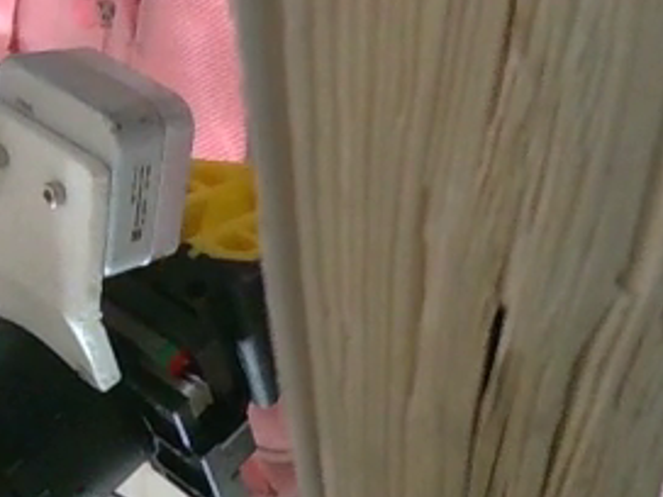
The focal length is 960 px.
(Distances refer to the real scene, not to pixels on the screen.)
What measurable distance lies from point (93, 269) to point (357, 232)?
177 millimetres

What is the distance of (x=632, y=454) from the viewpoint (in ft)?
0.20

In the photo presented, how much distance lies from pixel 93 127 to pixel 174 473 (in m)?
0.11

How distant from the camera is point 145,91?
22.5 centimetres

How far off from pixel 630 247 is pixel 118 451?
0.22 metres

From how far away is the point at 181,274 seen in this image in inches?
10.45

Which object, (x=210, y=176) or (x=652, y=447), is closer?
(x=652, y=447)

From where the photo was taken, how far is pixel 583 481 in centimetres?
6.0

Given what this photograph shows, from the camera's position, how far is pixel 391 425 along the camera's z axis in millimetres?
59

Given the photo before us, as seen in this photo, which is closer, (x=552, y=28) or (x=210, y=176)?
(x=552, y=28)

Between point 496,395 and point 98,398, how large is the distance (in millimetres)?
213

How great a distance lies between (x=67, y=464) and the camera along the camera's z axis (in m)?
0.25

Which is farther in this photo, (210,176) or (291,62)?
(210,176)

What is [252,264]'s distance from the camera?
273 millimetres

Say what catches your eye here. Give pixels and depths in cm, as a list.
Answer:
- book (537, 278): 5.8 cm

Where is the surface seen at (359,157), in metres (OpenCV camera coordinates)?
(0.002, -0.005, 0.057)

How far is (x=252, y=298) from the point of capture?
26.4cm

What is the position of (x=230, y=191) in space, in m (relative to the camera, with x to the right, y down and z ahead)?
(-0.031, -0.017, 0.304)
